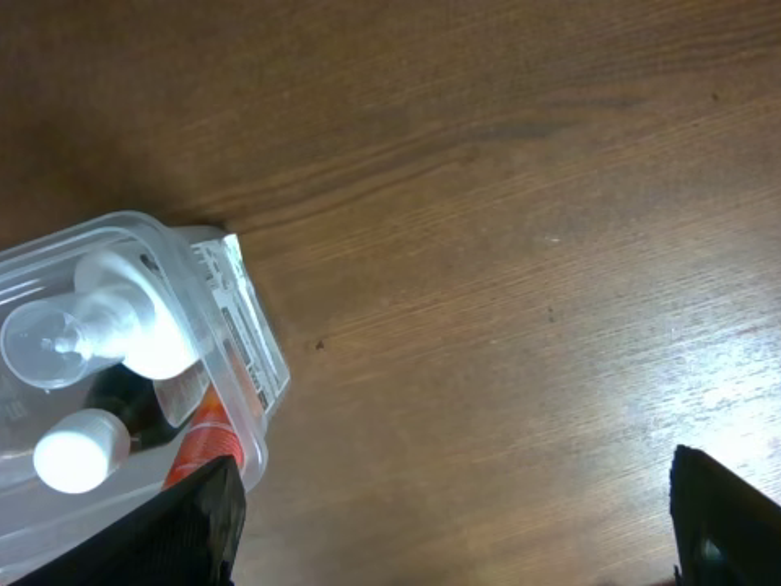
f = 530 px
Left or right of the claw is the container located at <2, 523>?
left
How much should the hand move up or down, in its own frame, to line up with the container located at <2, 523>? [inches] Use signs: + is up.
-8.4
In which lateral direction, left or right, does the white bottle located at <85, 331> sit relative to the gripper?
left
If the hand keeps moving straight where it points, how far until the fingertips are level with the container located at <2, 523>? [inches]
7.0
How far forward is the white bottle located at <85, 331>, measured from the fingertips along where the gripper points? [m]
0.086
